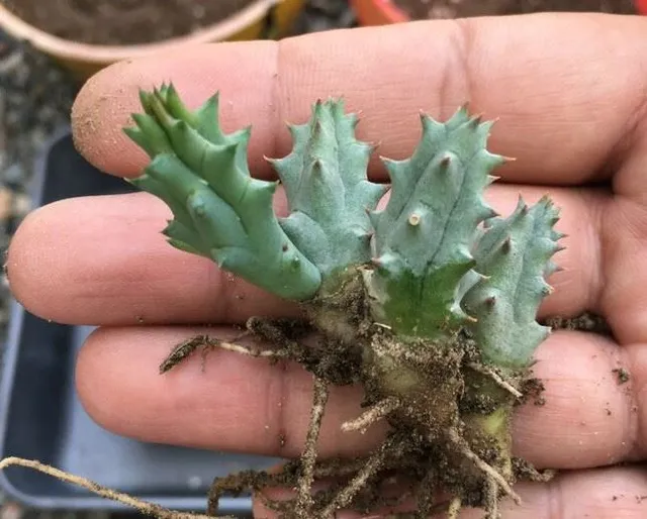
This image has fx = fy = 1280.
the succulent plant located at (375, 282) width estimate: 56mm
